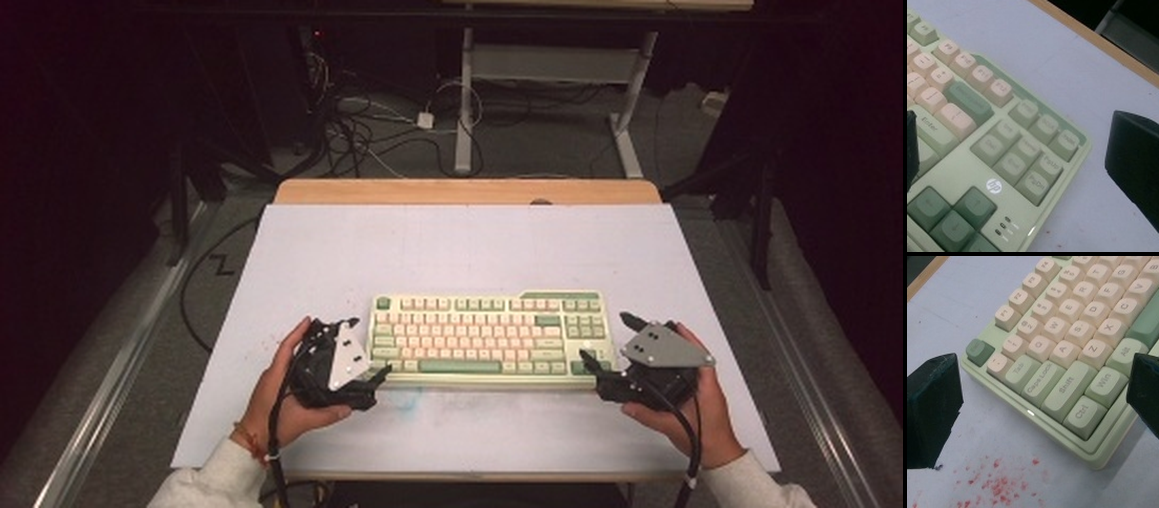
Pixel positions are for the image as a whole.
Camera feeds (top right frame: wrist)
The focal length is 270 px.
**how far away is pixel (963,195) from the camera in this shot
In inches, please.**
6.3 inches

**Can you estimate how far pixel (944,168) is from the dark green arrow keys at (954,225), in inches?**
1.5 inches

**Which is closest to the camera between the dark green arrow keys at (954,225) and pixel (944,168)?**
The dark green arrow keys at (954,225)

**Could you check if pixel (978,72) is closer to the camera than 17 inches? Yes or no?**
Yes

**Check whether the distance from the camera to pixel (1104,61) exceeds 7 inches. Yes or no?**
Yes

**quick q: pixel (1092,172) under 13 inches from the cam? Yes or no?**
Yes

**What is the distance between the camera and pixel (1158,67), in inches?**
63.7 inches

